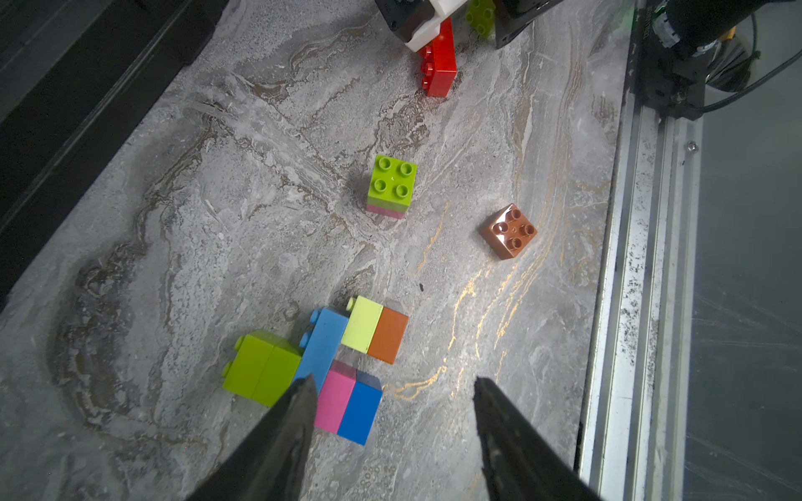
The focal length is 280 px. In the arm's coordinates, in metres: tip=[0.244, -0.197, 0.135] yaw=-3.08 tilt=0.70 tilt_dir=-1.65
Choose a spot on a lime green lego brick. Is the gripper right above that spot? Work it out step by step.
Lime green lego brick: pixel (366, 310)
Spot straight below the gripper: (378, 350)
Offset right in the image ≈ -0.010 m
Offset up in the image ≈ 0.025 m
Image right, in the arm's axes = (cos(yaw), sin(yaw)) = (cos(-3.08), sin(-3.08)) = (-0.998, -0.062)
Image up, in the arm's axes = (-sin(yaw), cos(yaw)) = (0.062, -0.998)
Move = offset right * image right + offset up * image up = -0.010 * (-0.998, -0.062) + 0.025 * (0.062, -0.998) = (0.012, -0.024) m
New position = tip + move = (0.244, -0.197) + (0.012, -0.024) = (0.256, -0.221) m
Length of the move = sqrt(0.012^2 + (-0.024)^2) = 0.027 m
Lined up (within 0.02 m)? 0.027 >= 0.02, so no
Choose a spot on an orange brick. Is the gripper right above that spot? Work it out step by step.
Orange brick: pixel (391, 326)
Spot straight below the gripper: (378, 350)
Offset right in the image ≈ 0.008 m
Offset up in the image ≈ 0.015 m
Image right, in the arm's axes = (cos(yaw), sin(yaw)) = (cos(-3.08), sin(-3.08)) = (-0.998, -0.062)
Image up, in the arm's axes = (-sin(yaw), cos(yaw)) = (0.062, -0.998)
Move = offset right * image right + offset up * image up = 0.008 * (-0.998, -0.062) + 0.015 * (0.062, -0.998) = (-0.007, -0.015) m
New position = tip + move = (0.244, -0.197) + (-0.007, -0.015) = (0.237, -0.212) m
Length of the move = sqrt((-0.007)^2 + (-0.015)^2) = 0.017 m
Lined up (within 0.02 m)? 0.017 < 0.02, so yes
